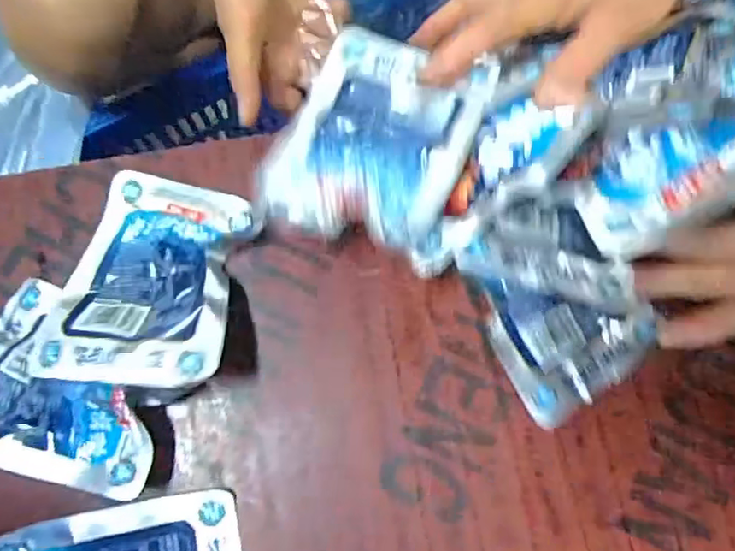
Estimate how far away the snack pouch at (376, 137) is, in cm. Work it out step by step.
Edges: (404, 43), (330, 238)
Physical span ≈ 11.4 cm
Span in pixels = sqrt((404 - 330)^2 + (238 - 43)^2) = 209 px
Focal length ≈ 590 px
Distance from the camera = focal length * physical span / span in pixels = 590 * 11.4 / 209 = 32.2 cm
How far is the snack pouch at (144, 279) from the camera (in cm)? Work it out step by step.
Edges: (178, 181), (116, 385)
Physical span ≈ 11.4 cm
Span in pixels = sqrt((178 - 116)^2 + (385 - 181)^2) = 213 px
Distance from the camera = focal length * physical span / span in pixels = 590 * 11.4 / 213 = 31.6 cm
